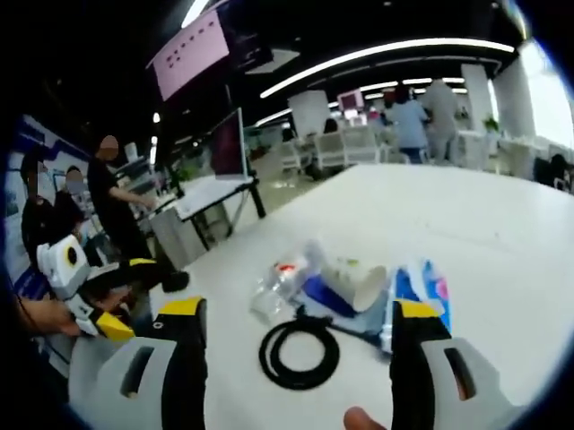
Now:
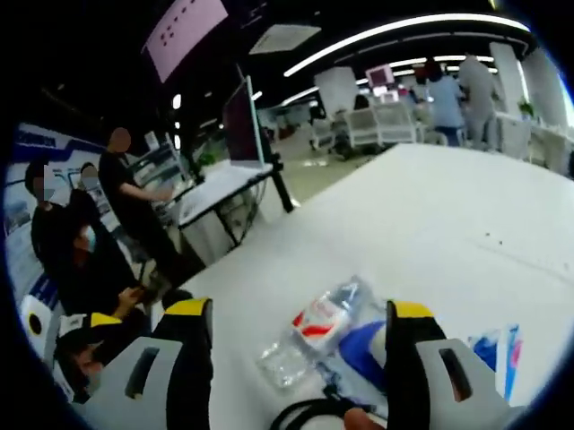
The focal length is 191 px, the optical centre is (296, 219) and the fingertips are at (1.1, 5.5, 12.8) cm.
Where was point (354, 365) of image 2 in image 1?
[315, 296]
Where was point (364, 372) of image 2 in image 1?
[322, 300]
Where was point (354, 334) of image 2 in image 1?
[314, 278]
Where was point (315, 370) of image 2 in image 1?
[288, 303]
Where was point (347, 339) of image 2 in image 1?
[309, 281]
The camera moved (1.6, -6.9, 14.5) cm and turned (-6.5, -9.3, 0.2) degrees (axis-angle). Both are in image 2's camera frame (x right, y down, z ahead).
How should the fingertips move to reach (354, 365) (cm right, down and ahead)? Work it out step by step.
In image 1: (315, 296)
Lens distortion: too large to triangulate
Depth by eye ≈ 15.7 cm
Right of the camera ≈ 6.4 cm
Down from the camera ≈ 16.1 cm
From the fingertips = (right, down, depth) − fingertips = (6.4, 16.1, 15.7) − (1.1, 5.5, 12.8) = (5.3, 10.6, 2.9) cm
Between the fingers? no
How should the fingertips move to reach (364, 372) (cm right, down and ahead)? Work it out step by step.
In image 1: (322, 300)
Lens distortion: too large to triangulate
Depth by eye ≈ 14.6 cm
Right of the camera ≈ 7.3 cm
Down from the camera ≈ 16.5 cm
From the fingertips = (right, down, depth) − fingertips = (7.3, 16.5, 14.6) − (1.1, 5.5, 12.8) = (6.2, 11.0, 1.8) cm
Between the fingers? no
